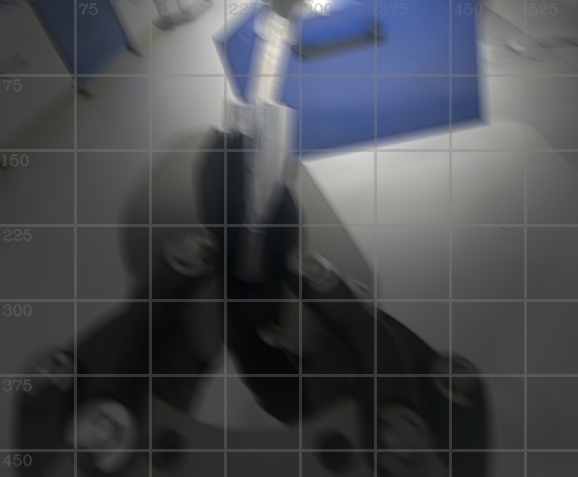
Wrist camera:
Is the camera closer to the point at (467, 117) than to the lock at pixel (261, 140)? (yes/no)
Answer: no
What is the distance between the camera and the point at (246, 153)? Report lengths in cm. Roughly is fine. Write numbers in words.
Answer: eleven centimetres
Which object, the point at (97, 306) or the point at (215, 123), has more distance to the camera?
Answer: the point at (215, 123)
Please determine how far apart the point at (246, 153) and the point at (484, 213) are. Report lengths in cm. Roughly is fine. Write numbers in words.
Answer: forty-four centimetres
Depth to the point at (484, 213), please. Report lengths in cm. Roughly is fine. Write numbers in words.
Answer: forty-eight centimetres
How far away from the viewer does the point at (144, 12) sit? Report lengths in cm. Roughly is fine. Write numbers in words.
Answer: five hundred twenty-seven centimetres
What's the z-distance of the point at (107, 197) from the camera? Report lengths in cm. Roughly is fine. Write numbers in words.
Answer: two hundred eleven centimetres
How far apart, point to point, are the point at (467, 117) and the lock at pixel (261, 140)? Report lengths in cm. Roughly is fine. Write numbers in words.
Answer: sixty-five centimetres
